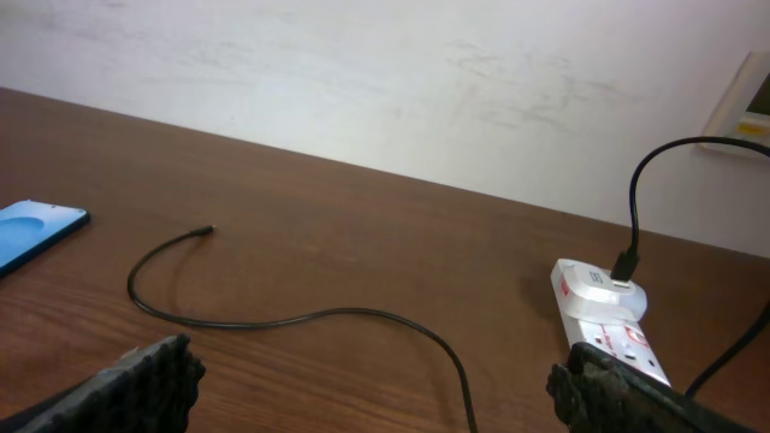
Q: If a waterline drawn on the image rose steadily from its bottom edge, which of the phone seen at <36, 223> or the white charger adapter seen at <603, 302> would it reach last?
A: The phone.
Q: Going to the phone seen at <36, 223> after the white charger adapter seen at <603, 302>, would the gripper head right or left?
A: Left.
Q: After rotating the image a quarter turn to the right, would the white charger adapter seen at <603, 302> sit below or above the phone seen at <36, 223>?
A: Below.
